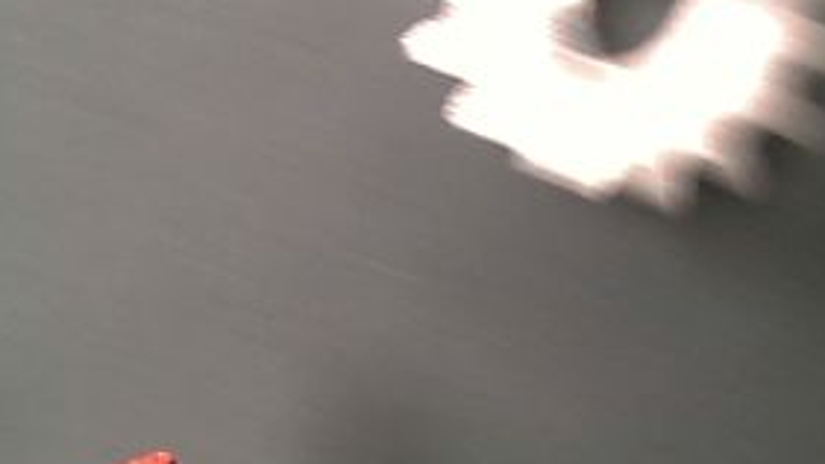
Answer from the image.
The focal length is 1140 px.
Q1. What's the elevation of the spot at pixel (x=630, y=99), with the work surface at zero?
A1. 2.3 centimetres.

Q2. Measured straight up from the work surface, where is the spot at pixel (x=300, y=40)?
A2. 0.0 centimetres.

